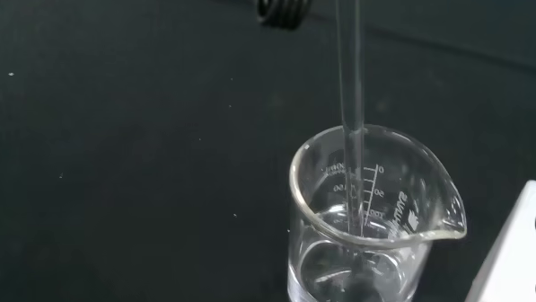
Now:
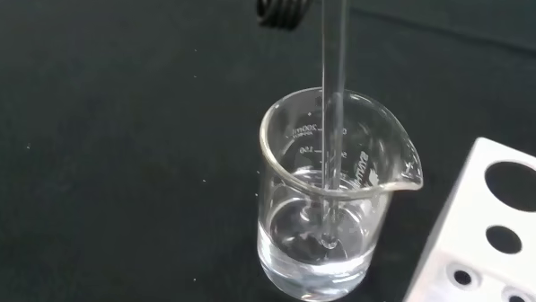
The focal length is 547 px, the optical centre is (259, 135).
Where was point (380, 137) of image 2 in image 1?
[421, 176]
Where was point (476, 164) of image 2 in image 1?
[526, 212]
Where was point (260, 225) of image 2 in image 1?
[290, 264]
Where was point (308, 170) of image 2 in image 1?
[342, 208]
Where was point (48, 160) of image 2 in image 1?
[81, 189]
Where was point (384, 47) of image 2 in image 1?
[427, 76]
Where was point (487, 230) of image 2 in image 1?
out of view
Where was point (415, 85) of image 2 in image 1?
[460, 118]
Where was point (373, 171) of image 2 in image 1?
[412, 212]
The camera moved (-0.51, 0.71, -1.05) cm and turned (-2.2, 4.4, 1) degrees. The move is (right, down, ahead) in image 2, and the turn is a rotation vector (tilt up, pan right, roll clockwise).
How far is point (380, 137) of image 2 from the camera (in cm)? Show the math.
In image 1: (421, 176)
Lens distortion: small
Without the rotation = (421, 176) rotated by (2.2, -4.4, -1) degrees = (376, 152)
Shift in y = 152 − 137 = 15 px
Pixels from centre = 152 − 135 = 17 px
Depth = (focal length × move down − pixels from centre × move ahead) ÷ shift = (547 × 0.71 − 17 × (-1.05)) ÷ 15 = (388.37 − (-17.85)) ÷ 15 = 406.22 ÷ 15 = 27.1 cm
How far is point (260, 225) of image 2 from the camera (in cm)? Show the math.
In image 1: (290, 264)
Lens distortion: small
Without the rotation = (290, 264) rotated by (2.2, -4.4, -1) degrees = (250, 242)
Shift in y = 242 − 225 = 17 px
Pixels from centre = 242 − 135 = 107 px
Depth = (focal length × move down − pixels from centre × move ahead) ÷ shift = (547 × 0.71 − 107 × (-1.05)) ÷ 17 = (388.37 − (-112.35)) ÷ 17 = 500.72 ÷ 17 = 29.5 cm
